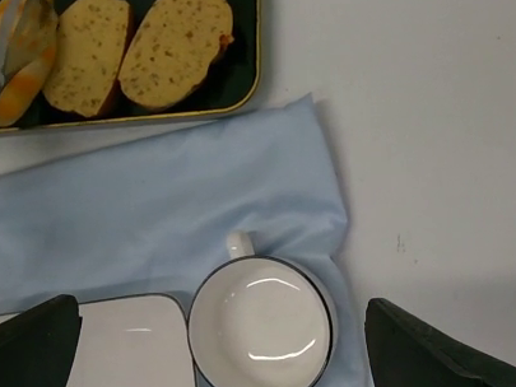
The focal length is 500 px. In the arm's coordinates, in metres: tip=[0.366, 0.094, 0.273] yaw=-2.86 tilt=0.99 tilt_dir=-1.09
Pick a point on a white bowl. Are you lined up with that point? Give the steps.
White bowl: at (260, 331)
Where the gripper would land, going straight down: (319, 297)
Error right in the picture ≈ -0.051 m
Error up in the picture ≈ -0.027 m
Picture right, in the arm's axes = (cos(yaw), sin(yaw)) = (cos(-2.86), sin(-2.86)) = (-0.961, -0.278)
Picture up, in the arm's axes = (-sin(yaw), cos(yaw)) = (0.278, -0.961)
Move = error right * picture right + error up * picture up = -0.051 * (-0.961, -0.278) + (-0.027) * (0.278, -0.961) = (0.042, 0.040) m
New position = tip + move = (0.366, 0.094) + (0.042, 0.040) = (0.408, 0.134) m
Length of the move = sqrt(0.042^2 + 0.040^2) = 0.058 m
Lined up (within 0.02 m)? 0.058 >= 0.02, so no
